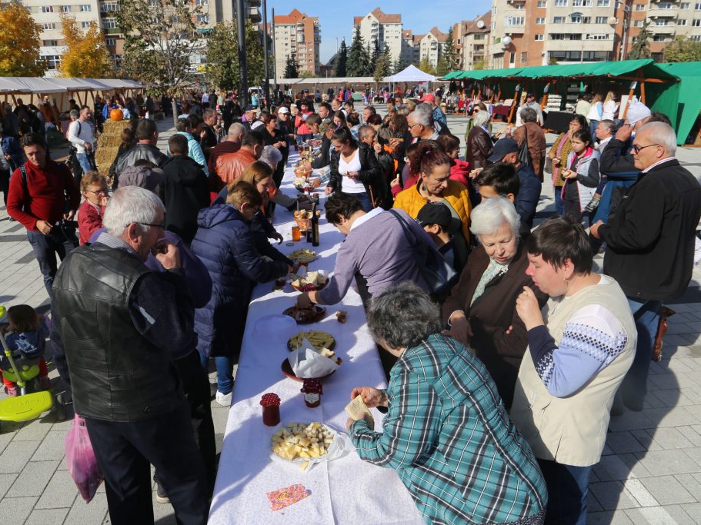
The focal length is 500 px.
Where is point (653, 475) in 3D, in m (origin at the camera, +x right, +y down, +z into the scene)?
(1.94, 1.37, 3.24)

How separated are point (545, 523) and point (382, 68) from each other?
227 ft

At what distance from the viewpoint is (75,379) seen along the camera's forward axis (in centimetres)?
218

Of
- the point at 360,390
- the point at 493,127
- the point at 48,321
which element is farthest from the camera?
the point at 493,127

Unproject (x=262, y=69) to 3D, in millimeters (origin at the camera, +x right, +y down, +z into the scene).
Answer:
(-5678, -12484, 31916)

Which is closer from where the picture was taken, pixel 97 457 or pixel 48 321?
pixel 97 457

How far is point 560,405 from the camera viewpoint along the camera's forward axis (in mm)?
2087

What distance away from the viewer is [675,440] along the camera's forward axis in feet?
11.7

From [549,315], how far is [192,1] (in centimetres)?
2226

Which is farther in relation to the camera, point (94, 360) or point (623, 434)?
point (623, 434)

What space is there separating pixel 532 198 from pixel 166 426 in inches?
139

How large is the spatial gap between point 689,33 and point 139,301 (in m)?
94.8

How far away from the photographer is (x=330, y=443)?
2.24m

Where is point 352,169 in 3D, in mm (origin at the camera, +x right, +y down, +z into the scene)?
(16, -1117, 5948)

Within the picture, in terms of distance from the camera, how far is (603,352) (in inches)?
73.9

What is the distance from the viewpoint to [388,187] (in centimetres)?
656

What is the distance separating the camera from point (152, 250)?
2533 mm

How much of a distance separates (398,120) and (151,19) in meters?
15.5

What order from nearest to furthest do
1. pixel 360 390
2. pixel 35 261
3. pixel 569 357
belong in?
pixel 569 357 → pixel 360 390 → pixel 35 261

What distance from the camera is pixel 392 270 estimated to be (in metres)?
3.05

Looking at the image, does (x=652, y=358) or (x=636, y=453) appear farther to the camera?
(x=652, y=358)

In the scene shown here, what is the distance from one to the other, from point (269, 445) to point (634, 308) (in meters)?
2.75

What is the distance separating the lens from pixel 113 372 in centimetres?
207
